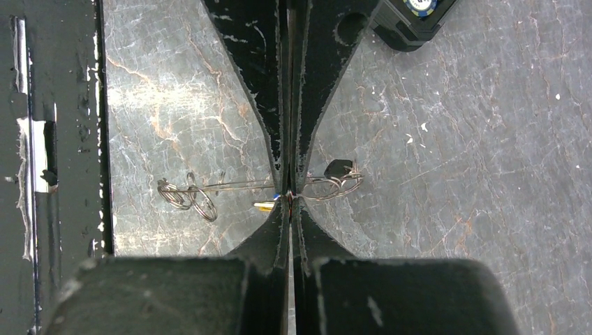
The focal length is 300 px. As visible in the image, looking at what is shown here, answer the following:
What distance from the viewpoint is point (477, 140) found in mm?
375

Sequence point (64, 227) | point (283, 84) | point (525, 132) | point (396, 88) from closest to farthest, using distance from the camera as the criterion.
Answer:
point (283, 84) < point (64, 227) < point (396, 88) < point (525, 132)

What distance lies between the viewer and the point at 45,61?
0.954 feet

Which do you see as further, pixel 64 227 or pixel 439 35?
pixel 439 35

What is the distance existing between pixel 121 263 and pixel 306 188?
11.97 inches

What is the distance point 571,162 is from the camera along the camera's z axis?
1.314 feet

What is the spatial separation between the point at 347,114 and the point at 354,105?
0.014 m

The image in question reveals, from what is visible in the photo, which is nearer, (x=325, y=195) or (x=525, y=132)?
(x=325, y=195)

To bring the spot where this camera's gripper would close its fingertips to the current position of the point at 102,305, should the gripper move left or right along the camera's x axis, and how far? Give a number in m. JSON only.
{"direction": "left", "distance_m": 0.018}

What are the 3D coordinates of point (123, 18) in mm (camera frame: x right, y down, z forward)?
(-174, -153, 305)

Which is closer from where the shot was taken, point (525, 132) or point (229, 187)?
point (229, 187)

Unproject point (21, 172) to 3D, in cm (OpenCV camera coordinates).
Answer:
(-25.8, 0.3, 28.3)

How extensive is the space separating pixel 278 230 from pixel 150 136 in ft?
0.848

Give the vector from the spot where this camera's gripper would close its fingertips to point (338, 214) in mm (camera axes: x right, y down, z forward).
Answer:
(51, 35, 192)

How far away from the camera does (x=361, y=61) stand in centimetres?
34.9

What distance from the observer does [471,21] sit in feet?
1.235

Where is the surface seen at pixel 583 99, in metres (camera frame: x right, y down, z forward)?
(0.390, -0.093, 0.405)

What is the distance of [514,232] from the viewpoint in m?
0.383

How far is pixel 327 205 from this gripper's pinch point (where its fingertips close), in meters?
0.195

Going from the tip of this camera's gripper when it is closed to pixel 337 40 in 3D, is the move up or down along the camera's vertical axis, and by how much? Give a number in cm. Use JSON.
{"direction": "up", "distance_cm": 5.1}

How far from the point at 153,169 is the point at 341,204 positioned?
8.07 inches

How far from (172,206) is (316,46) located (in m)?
0.275

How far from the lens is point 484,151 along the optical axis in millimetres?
377

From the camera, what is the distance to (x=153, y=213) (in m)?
0.307

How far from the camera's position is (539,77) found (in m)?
0.393

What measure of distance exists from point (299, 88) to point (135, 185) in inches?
10.69

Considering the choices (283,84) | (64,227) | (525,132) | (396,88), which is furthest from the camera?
(525,132)
